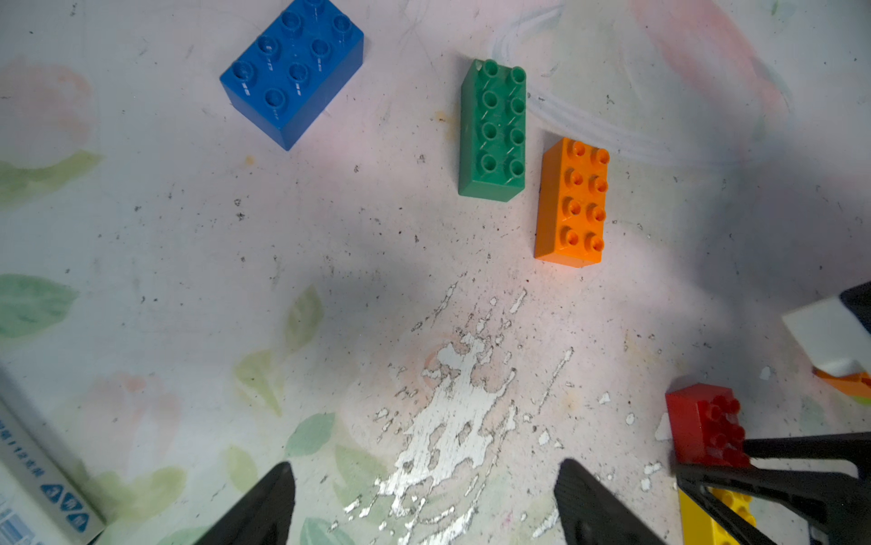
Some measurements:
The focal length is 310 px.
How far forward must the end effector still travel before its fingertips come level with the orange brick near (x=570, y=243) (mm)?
I'd say 102 mm.
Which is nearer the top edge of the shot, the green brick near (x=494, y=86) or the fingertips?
The green brick near (x=494, y=86) is closer to the top edge than the fingertips.
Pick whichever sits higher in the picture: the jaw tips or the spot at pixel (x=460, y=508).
The jaw tips are higher in the picture.
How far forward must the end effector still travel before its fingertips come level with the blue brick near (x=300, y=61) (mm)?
I'd say 111 mm.
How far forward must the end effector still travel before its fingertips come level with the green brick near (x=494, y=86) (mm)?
I'd say 135 mm.
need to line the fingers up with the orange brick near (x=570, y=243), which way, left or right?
Right.
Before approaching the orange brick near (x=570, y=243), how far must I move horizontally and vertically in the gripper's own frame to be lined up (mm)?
The gripper should go 81 mm to the right and 33 mm up.
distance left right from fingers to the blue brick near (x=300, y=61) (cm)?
I'd say 5.8 cm to the left.
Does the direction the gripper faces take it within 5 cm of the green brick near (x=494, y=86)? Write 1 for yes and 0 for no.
0
